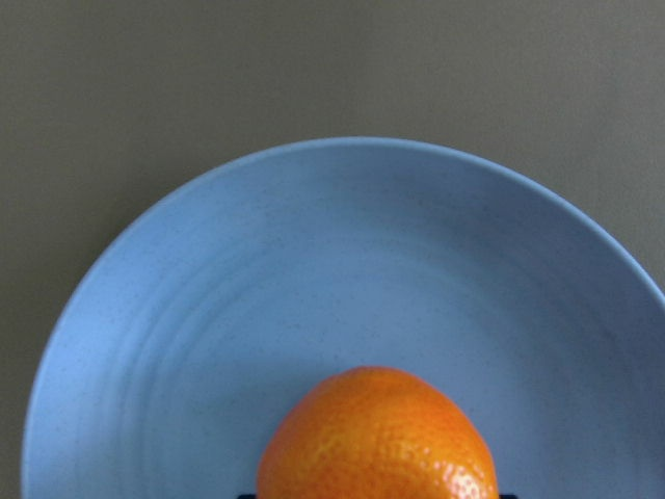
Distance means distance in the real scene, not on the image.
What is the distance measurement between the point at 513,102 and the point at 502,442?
126 millimetres

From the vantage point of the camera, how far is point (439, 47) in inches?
7.22

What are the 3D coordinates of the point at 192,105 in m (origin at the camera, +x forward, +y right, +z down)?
(0.194, -0.057, -0.058)

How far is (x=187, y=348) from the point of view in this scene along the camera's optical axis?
0.623 feet

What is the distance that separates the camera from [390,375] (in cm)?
14.9

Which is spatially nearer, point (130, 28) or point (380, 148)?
point (380, 148)

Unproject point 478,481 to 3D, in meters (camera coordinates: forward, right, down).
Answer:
(0.136, 0.041, 0.066)

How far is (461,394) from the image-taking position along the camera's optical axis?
179 mm

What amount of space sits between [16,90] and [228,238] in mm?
117

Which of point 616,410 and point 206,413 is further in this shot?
point 206,413

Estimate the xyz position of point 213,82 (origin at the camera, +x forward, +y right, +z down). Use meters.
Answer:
(0.193, -0.048, -0.066)

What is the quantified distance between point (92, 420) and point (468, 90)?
0.19m

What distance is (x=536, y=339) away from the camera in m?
0.17

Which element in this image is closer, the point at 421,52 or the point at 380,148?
the point at 380,148

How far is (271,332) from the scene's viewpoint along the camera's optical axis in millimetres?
189

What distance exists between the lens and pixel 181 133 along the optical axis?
0.640 ft

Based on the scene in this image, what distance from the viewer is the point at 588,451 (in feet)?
0.56

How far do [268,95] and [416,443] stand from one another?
137 mm

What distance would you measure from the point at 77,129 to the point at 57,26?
0.145 ft

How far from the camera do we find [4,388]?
206mm
